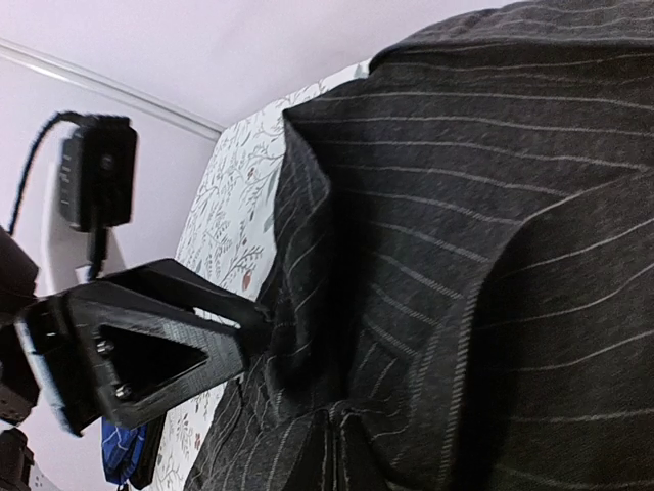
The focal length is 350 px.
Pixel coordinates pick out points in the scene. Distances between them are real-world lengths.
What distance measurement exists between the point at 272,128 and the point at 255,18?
11.7cm

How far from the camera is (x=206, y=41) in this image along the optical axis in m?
0.291

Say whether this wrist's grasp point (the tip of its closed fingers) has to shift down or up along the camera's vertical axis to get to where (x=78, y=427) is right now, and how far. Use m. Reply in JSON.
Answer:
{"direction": "down", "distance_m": 0.031}

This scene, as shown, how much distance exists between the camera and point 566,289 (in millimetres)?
65

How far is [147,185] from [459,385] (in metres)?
0.651

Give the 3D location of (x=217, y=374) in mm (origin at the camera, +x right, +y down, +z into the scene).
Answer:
(-41, 48, 117)

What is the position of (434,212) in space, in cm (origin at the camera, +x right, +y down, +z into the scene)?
(3.3, -1.0, 10.6)

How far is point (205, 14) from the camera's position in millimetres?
241

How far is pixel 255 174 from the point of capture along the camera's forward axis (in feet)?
1.057

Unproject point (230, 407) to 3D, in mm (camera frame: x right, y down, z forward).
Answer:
(-57, 95, 181)

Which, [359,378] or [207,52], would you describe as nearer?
[359,378]

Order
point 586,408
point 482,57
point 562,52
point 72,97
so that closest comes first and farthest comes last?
point 586,408 < point 562,52 < point 482,57 < point 72,97

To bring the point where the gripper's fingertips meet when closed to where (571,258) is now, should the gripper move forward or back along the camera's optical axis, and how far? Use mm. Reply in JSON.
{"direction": "back", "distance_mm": 28}

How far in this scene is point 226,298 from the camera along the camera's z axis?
0.143m

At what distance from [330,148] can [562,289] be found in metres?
0.124

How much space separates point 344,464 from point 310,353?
0.055m

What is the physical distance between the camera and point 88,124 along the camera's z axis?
0.397 ft

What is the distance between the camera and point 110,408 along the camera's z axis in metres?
0.121

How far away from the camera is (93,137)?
0.125 m

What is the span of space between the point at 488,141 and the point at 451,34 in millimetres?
51

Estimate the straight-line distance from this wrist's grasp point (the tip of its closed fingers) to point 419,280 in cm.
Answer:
4.9

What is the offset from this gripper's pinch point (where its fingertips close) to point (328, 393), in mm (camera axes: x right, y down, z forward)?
(-1, -2, 17)

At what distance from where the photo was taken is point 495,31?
9.6 centimetres

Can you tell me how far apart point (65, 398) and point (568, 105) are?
0.218m

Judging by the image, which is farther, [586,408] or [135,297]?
[135,297]

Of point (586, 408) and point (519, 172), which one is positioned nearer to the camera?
point (586, 408)

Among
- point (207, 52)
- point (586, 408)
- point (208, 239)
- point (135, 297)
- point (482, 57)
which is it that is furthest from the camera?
point (208, 239)
